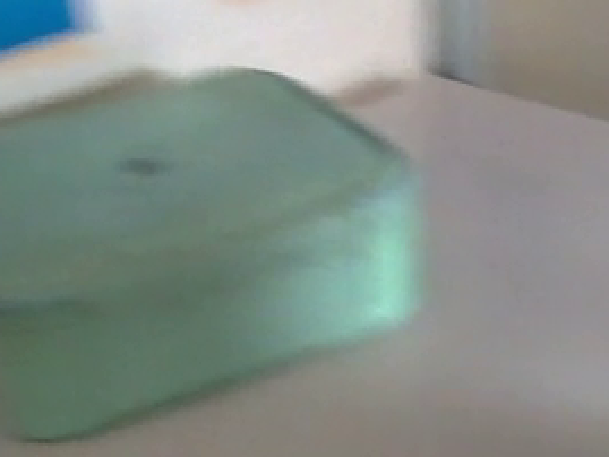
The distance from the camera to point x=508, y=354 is 0.485 m.
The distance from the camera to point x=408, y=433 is 0.439 m.
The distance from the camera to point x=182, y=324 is 0.449 m.
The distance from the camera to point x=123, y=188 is 0.502 m.
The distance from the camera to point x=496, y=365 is 0.478 m.
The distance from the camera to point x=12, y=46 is 0.617 m.
